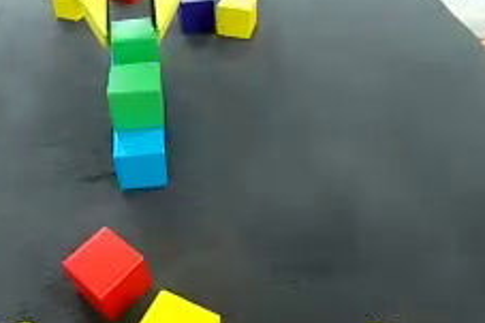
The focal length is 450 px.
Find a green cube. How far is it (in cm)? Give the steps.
Position in the image: (137, 84)
Endpoints: (132, 62), (138, 128)
Apparent size = √((138 − 132)² + (128 − 62)²) = 66 px
Actual size ≈ 4.1 cm
Depth = focal length × actual size ÷ apparent size = 450 × 4.1 ÷ 66 = 28.0 cm
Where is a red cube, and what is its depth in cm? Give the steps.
Position in the image: (107, 270)
Endpoints: (83, 243), (134, 301)
Apparent size = √((134 − 83)² + (301 − 243)²) = 77 px
Actual size ≈ 3.9 cm
Depth = focal length × actual size ÷ apparent size = 450 × 3.9 ÷ 77 = 22.8 cm
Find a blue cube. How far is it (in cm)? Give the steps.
Position in the image: (137, 148)
Endpoints: (138, 131), (142, 187)
Apparent size = √((142 − 138)² + (187 − 131)²) = 56 px
Actual size ≈ 3.4 cm
Depth = focal length × actual size ÷ apparent size = 450 × 3.4 ÷ 56 = 27.3 cm
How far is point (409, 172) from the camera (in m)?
0.284
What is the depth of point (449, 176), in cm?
28.0
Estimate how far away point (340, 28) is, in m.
0.403
